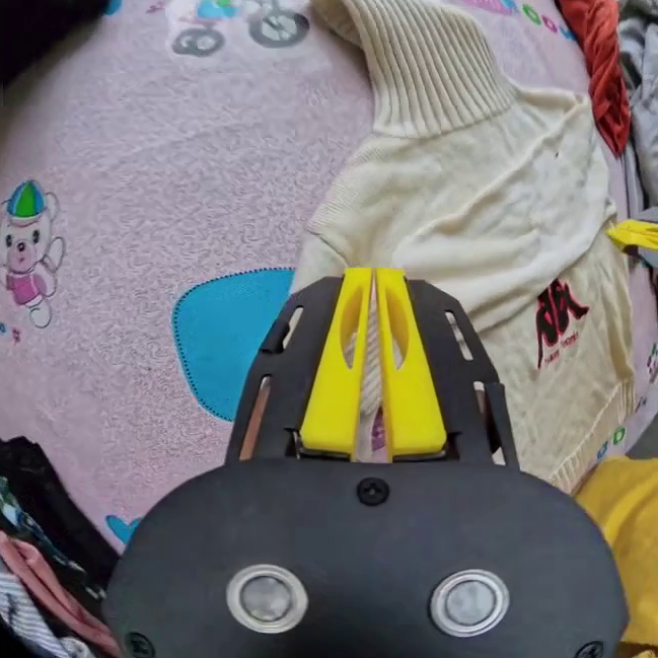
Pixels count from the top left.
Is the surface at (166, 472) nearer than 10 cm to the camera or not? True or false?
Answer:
False
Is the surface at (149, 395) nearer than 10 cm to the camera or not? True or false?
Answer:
False
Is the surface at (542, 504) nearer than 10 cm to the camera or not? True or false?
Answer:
True
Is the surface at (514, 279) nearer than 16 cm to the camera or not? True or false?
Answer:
False
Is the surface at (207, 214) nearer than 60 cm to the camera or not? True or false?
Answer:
True
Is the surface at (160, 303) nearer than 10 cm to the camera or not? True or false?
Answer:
False
